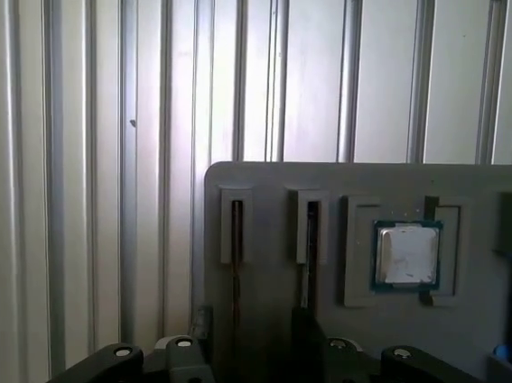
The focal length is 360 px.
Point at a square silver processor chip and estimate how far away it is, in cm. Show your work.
Location: (408, 247)
Edge pixels: (377, 252), (437, 256)
Size in the image = √((437 - 377)² + (256 - 252)²) = 60 px
Real size ≈ 3.2 cm
Depth = focal length × real size / size in the image = 360 × 3.2 / 60 = 19.2 cm
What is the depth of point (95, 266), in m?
0.20
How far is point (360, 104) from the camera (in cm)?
19.2
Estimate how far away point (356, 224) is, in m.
0.18
